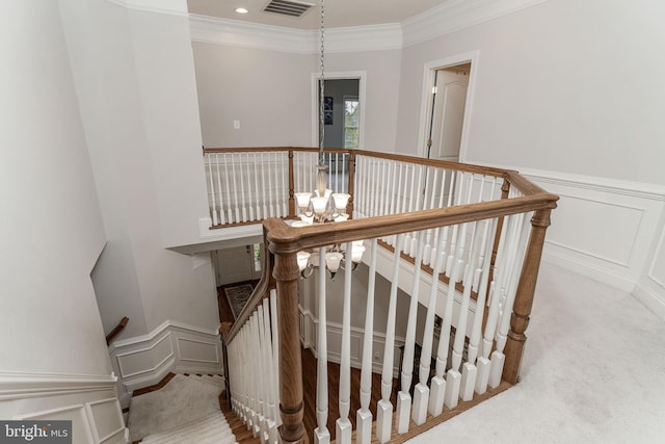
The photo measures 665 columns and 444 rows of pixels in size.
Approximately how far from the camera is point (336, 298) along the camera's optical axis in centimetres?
514

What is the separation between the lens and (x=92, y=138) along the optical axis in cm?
287

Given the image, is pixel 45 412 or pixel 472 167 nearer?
pixel 45 412

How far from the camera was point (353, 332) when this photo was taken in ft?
16.5

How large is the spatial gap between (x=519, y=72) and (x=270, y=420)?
374 cm

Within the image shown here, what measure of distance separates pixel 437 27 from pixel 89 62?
3933 mm

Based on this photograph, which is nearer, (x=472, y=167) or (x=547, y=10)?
(x=472, y=167)

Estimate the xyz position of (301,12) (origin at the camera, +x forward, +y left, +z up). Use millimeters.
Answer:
(4332, 414, 2818)

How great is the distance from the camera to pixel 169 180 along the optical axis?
347cm

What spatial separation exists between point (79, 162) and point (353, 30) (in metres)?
4.11

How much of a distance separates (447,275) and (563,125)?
5.79ft

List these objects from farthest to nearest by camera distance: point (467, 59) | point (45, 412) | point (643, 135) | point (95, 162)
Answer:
point (467, 59) > point (95, 162) > point (643, 135) > point (45, 412)

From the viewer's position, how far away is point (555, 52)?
9.61 ft

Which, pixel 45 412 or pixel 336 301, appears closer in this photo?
pixel 45 412

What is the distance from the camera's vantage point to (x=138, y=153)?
3.18 metres

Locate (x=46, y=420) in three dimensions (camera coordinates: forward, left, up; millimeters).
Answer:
(1489, 1328, -921)

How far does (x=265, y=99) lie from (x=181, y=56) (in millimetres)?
2062

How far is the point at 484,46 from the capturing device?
3.63m

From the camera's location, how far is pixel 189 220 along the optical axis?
3.72 meters

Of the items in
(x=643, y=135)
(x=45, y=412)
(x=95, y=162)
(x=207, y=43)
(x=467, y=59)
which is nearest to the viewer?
(x=45, y=412)

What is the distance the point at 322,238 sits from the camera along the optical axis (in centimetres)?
91

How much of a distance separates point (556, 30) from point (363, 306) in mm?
4008

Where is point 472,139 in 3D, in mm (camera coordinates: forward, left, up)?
(3902, -1699, 998)
